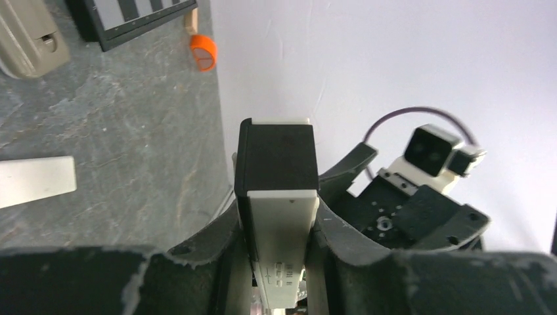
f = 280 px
Depth difference? the spot at pixel (481,99) vs. the spot at pixel (146,159). Give it in centimetres. Leave out the unit. Answer: 38.3
Give me the range from the camera to the spot at pixel (542,251). Give it in centimetres. Leave out the unit. Answer: 85.3
distance camera the spot at pixel (389,154)
Give it in centimetres. Leave out the unit. Answer: 78.6
Measure how far the spot at pixel (483,184) and the spot at pixel (519,153) are from each other. Give it in centimetres. Leave out the unit. Answer: 11.8
